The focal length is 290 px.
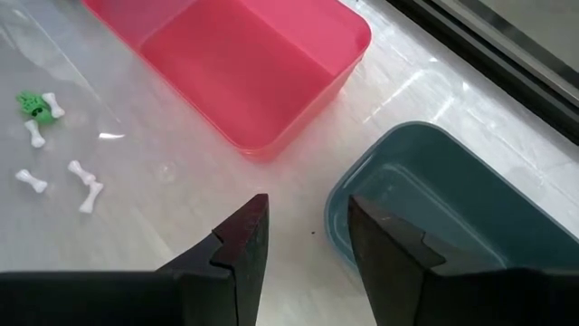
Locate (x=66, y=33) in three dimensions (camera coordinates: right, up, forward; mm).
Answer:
(-209, 121, 274)

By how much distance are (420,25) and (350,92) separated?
0.102 m

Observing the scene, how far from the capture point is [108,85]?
25.9 cm

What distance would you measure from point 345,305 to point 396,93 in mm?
180

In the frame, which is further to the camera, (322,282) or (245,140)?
(245,140)

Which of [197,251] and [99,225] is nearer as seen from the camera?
[197,251]

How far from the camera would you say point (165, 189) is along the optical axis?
0.768ft

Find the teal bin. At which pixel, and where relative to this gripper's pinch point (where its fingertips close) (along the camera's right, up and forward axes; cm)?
(434,208), offset (10.4, -1.9, 12.0)

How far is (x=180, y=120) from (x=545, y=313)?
0.830 feet

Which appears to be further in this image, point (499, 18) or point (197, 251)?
point (499, 18)

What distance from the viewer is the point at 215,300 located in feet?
0.150

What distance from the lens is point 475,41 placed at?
0.263 metres

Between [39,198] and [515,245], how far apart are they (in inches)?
14.06

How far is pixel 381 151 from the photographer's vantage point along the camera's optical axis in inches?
7.93

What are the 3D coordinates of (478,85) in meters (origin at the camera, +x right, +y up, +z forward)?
(0.172, 0.069, 0.264)

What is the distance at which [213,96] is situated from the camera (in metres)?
0.256

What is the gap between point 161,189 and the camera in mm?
234

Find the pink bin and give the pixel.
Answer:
(244, 73)

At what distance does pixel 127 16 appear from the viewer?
0.243 metres
